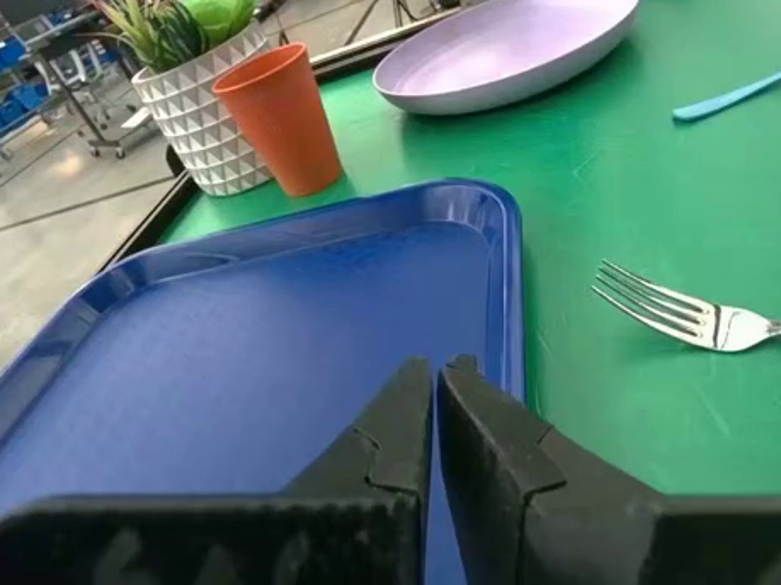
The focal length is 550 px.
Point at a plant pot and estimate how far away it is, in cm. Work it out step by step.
Pixel: (225, 165)
Endpoints: (198, 59), (253, 185)
Span in pixels = √((253 - 198)² + (185 - 59)²) = 137 px
Real span ≈ 12.0 cm
Distance from the camera = focal length × real span / span in pixels = 550 × 12.0 / 137 = 48.2 cm
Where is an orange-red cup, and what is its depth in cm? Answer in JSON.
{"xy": [266, 90], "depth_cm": 41.2}
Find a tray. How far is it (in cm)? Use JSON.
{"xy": [201, 369], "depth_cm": 33.2}
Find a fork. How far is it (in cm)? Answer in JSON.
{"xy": [712, 327], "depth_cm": 22.0}
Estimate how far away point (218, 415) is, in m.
0.296
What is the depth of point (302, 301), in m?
0.346
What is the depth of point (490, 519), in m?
0.069
